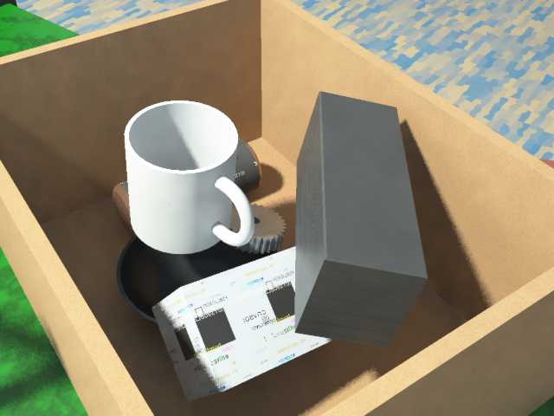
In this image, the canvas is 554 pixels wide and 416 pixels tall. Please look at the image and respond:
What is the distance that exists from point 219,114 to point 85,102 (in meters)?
0.147

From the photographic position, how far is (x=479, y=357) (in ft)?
1.107

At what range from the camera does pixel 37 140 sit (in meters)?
0.567

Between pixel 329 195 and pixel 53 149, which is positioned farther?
pixel 53 149

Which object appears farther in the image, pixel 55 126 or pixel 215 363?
pixel 55 126

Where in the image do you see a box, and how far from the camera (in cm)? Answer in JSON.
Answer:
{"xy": [233, 325], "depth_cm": 42.2}

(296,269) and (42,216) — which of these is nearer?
(296,269)

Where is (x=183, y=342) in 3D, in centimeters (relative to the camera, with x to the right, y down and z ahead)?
(-6.2, 8.8, 43.2)

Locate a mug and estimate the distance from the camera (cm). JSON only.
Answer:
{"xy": [184, 196], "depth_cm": 46.2}

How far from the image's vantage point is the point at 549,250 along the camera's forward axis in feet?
1.428

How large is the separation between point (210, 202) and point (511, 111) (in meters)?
1.615

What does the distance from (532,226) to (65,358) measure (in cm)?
33.0

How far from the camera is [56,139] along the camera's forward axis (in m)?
0.577

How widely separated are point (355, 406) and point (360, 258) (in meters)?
0.096

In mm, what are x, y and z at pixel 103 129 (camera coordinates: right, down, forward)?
(-158, -71, 599)

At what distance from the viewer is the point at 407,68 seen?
2.066 metres

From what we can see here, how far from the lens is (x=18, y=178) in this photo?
1.892 feet

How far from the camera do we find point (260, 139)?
28.41 inches

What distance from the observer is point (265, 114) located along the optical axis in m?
0.698
